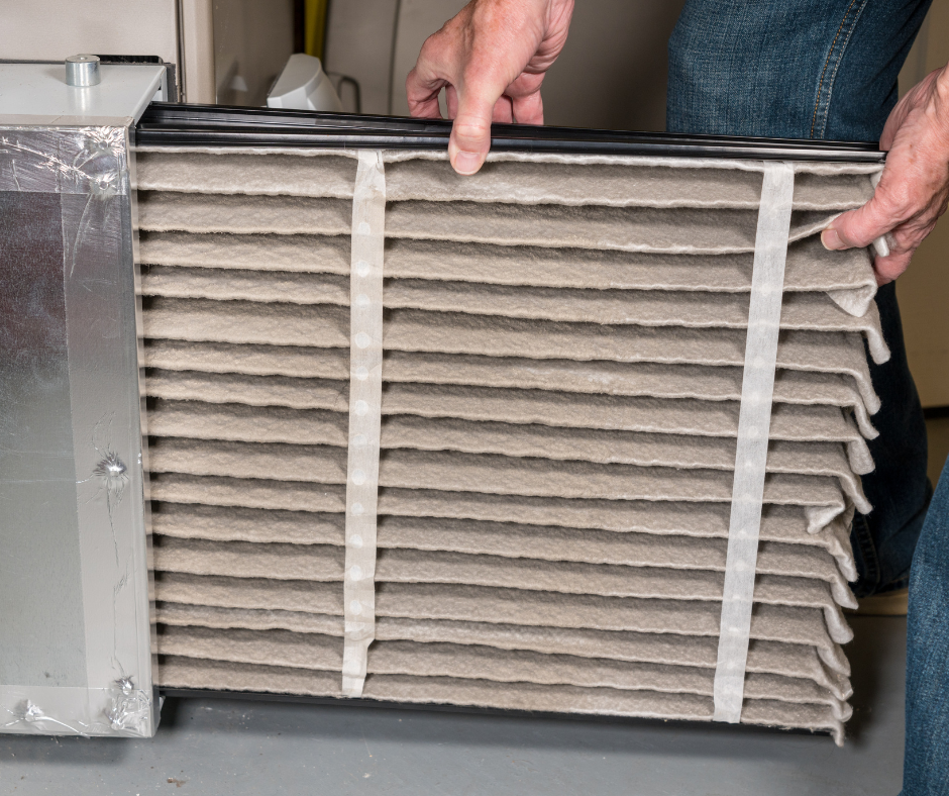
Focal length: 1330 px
In the real world, how wide is the dirty air filter? In meters, please. Format: JSON
=> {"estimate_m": 0.533}
distance camera the black plastic filter frame seen at (438, 132)
In meters, please. Format: JSON
=> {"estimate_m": 0.930}
